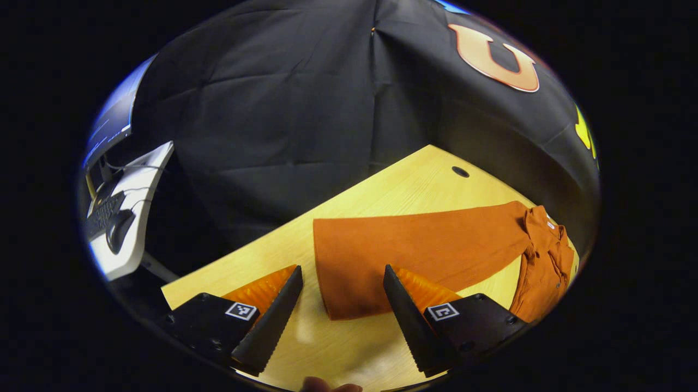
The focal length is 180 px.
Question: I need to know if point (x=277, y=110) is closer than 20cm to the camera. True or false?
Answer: False

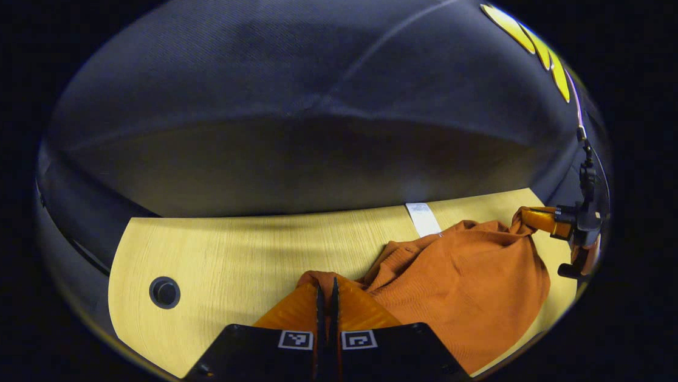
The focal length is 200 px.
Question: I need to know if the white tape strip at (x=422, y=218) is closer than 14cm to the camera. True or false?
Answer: False

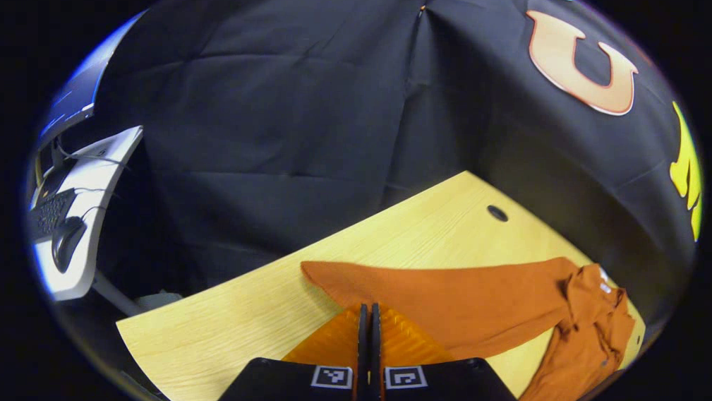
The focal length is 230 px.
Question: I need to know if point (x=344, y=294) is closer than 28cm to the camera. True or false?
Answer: True

